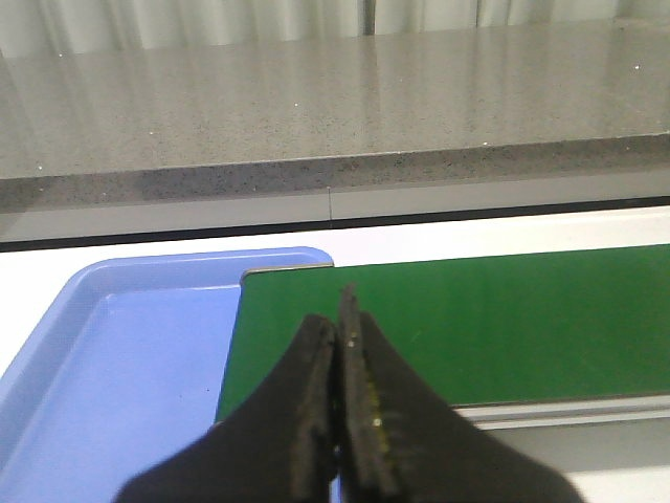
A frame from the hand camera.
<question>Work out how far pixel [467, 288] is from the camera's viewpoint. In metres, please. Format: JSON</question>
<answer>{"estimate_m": 0.403}</answer>
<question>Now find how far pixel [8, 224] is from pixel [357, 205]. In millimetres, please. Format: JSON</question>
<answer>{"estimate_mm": 404}</answer>
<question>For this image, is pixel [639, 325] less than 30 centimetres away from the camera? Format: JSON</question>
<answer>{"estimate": false}</answer>
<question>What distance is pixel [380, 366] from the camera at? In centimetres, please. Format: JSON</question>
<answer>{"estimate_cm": 8.6}</answer>
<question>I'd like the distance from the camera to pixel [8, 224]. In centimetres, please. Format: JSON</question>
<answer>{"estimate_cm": 60.2}</answer>
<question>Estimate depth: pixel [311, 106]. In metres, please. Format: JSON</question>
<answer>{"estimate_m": 0.707}</answer>
